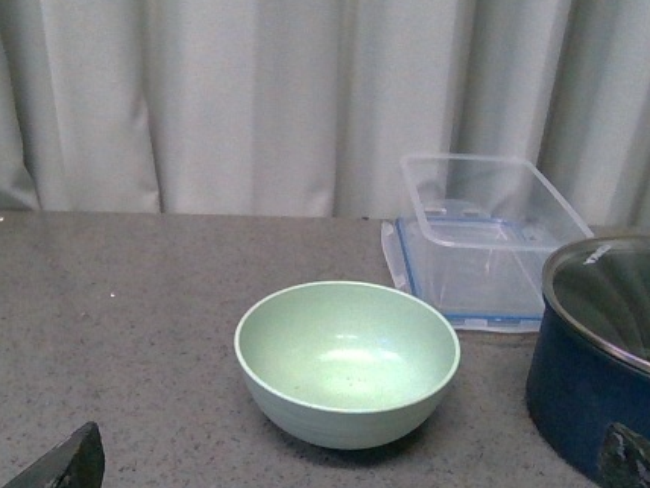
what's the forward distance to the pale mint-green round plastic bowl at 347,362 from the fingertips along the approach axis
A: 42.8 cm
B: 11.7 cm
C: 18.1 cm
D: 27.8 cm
D: 27.8 cm
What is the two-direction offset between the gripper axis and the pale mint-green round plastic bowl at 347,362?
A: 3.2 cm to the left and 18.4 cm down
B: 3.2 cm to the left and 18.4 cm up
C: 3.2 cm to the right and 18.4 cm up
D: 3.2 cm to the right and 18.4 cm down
D: 3.2 cm to the right and 18.4 cm down
